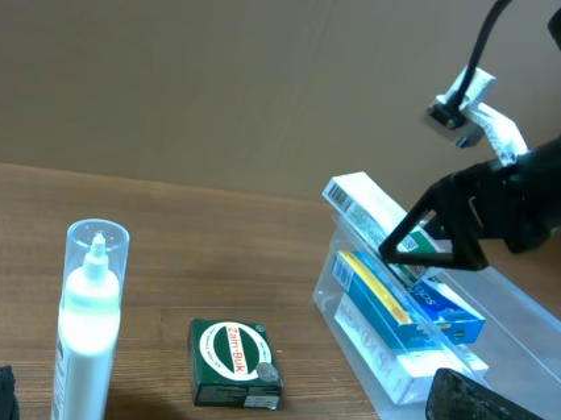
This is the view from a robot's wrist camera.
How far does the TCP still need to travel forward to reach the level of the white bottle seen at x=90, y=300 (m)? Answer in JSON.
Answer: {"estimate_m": 0.098}
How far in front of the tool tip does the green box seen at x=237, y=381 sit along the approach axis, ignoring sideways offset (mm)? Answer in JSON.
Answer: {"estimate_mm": 154}
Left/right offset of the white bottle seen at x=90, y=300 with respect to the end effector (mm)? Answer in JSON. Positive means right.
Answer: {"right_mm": -63}
